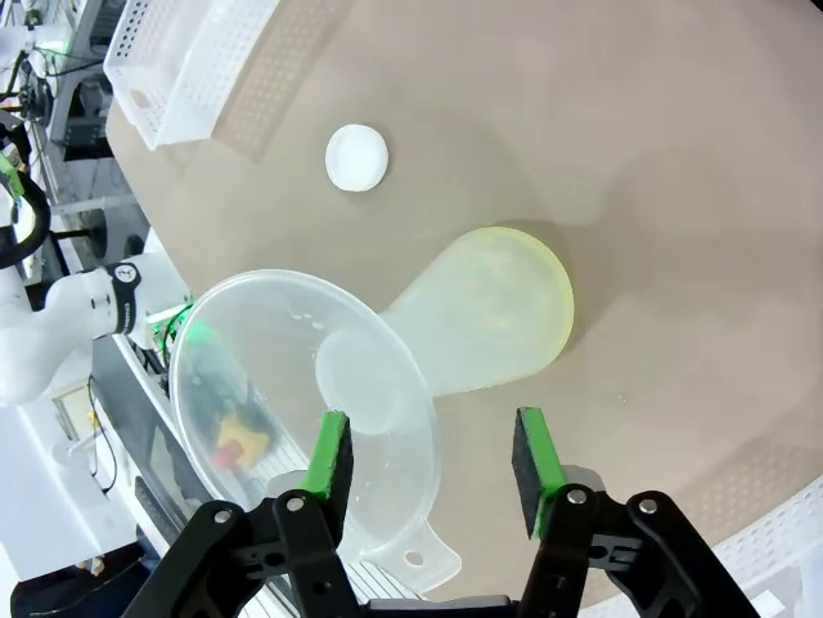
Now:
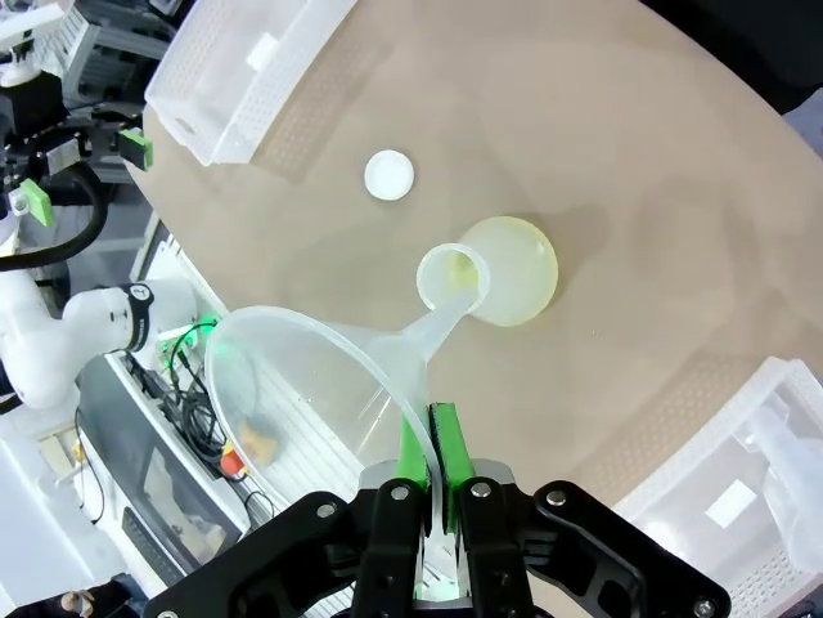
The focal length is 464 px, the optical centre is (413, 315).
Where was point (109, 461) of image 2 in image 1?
[120, 430]
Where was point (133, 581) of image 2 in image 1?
[147, 541]
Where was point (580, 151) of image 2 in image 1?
[620, 133]
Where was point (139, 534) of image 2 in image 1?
[149, 505]
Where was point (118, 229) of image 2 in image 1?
hidden
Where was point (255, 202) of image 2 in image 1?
[218, 184]
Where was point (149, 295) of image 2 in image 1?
[136, 276]
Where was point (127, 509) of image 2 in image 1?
[139, 478]
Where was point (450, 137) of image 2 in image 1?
[436, 105]
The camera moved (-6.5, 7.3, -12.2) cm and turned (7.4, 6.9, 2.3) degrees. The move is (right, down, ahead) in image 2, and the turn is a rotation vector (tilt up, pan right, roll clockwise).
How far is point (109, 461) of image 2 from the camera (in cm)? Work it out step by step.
Match in image 1: (120, 430)
Lens distortion: too large to triangulate
Depth ≈ 98.1 cm
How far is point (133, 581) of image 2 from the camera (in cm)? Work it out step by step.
Match in image 1: (147, 541)
Lens distortion: too large to triangulate
Depth ≈ 111.3 cm
